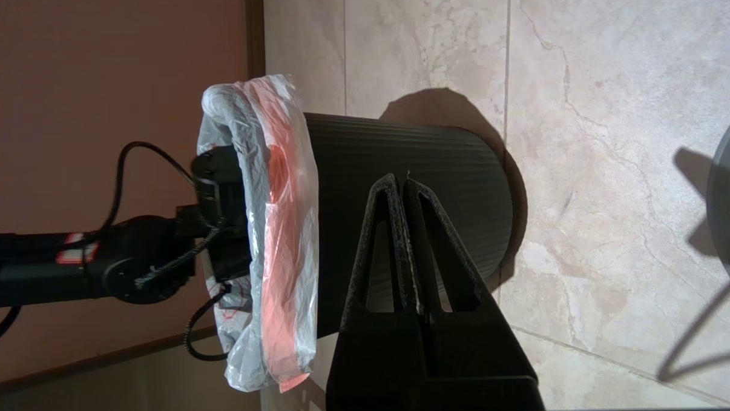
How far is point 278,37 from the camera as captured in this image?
83.1 cm

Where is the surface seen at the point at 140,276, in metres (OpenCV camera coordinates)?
(-0.198, 0.063, 0.349)

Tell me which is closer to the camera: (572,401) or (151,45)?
(572,401)

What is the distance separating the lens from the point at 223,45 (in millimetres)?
837

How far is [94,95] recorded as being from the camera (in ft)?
2.316

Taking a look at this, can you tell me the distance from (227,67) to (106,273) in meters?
0.624

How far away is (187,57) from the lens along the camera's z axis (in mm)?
796

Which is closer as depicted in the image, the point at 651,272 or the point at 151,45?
the point at 651,272

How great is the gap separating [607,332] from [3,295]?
1.773 ft

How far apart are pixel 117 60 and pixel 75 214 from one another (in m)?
0.290

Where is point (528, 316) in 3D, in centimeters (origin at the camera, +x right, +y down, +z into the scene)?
(18.3, 12.3, 42.9)

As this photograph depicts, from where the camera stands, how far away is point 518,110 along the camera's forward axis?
41.8 centimetres

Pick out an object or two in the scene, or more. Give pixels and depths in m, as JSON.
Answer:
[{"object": "black bin", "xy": [408, 151], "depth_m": 0.329}]

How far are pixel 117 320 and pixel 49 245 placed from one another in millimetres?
522

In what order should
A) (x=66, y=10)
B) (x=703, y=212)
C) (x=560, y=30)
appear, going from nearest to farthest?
1. (x=703, y=212)
2. (x=560, y=30)
3. (x=66, y=10)

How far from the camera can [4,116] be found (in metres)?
0.635

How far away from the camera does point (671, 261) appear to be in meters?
0.323

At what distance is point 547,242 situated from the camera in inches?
16.07
